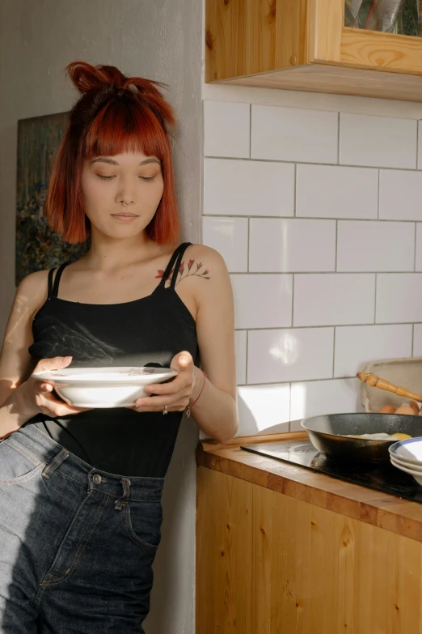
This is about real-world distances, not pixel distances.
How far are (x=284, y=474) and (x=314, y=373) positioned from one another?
1.38ft

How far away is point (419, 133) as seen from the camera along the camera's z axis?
199 centimetres

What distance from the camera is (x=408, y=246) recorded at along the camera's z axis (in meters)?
2.00

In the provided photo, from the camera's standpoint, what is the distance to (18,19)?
96.9 inches

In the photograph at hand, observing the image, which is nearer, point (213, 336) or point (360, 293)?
point (213, 336)

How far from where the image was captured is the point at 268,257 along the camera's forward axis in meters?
1.81

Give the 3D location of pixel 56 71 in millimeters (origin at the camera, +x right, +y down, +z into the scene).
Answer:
(-422, -667, 2281)

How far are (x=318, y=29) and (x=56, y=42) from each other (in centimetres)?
103

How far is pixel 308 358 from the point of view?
1.88m

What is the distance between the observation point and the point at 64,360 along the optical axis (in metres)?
1.43

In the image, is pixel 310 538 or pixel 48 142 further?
pixel 48 142

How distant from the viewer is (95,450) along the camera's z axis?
154 centimetres

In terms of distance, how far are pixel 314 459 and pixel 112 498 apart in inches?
15.4

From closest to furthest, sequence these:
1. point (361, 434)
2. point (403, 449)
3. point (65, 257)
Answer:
point (403, 449) → point (361, 434) → point (65, 257)

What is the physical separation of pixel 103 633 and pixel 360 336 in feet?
2.88

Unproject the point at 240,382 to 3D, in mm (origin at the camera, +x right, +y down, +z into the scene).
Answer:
(63, 140, 1792)

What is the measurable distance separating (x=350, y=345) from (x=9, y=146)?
1244 mm

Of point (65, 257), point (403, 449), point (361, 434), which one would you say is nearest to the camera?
point (403, 449)

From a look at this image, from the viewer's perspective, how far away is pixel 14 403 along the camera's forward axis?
159 centimetres

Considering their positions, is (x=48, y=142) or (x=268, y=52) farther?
(x=48, y=142)

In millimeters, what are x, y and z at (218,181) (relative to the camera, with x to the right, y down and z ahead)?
(16, -280, 1740)

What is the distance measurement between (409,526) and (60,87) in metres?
1.55

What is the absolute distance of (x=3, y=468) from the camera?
157 cm
